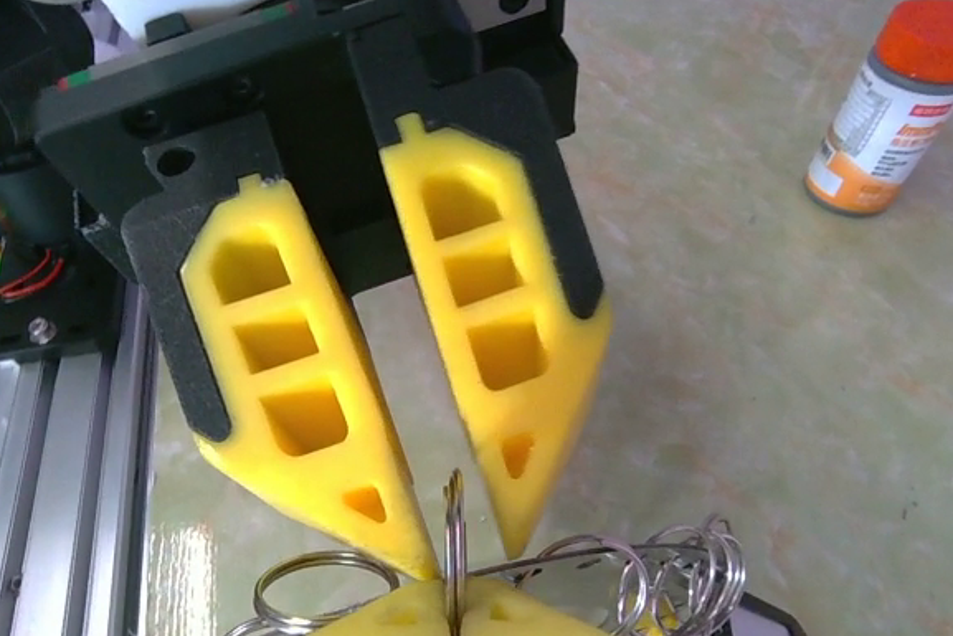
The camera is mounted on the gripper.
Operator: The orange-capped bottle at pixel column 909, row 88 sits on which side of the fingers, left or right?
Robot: Right.
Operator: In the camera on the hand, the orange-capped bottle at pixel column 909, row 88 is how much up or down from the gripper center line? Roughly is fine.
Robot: Up 0.06 metres.
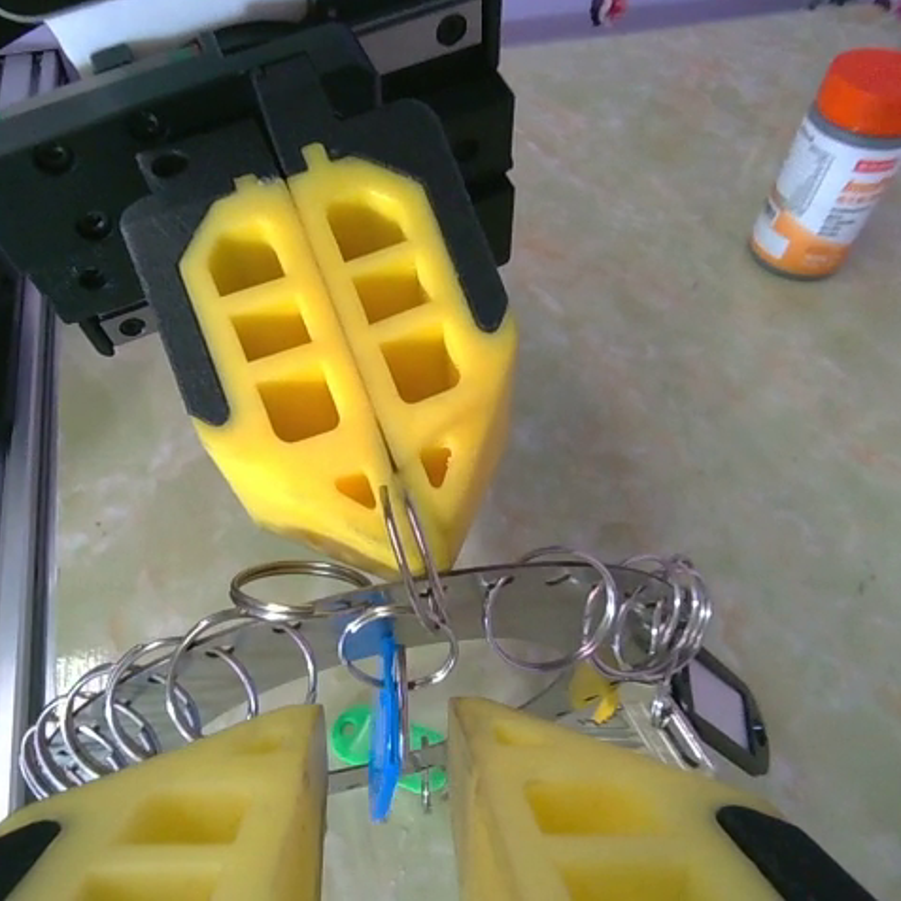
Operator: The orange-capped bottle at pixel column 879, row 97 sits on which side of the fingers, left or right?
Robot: Right.
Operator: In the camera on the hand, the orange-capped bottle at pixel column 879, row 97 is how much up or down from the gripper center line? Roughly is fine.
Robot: Up 0.08 metres.
